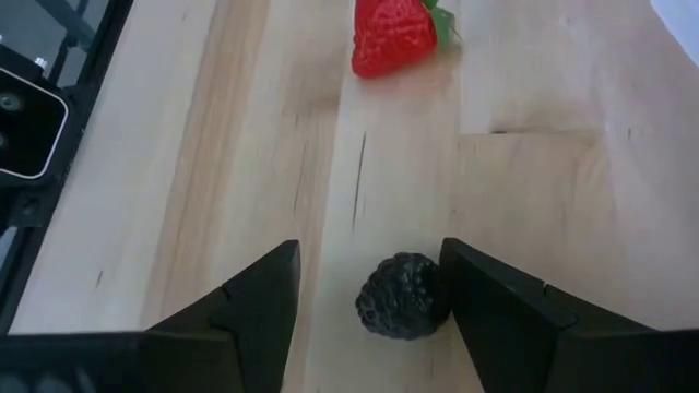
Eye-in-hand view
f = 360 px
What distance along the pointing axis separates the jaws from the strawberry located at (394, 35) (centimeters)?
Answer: 3.9 cm
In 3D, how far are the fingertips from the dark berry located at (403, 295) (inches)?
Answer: 0.6 in
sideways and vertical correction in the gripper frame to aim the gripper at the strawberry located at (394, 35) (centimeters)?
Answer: right: 0.5 cm / up: 6.4 cm
